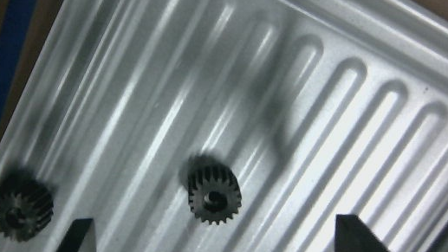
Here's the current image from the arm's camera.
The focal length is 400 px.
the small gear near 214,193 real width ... 0.8 inches
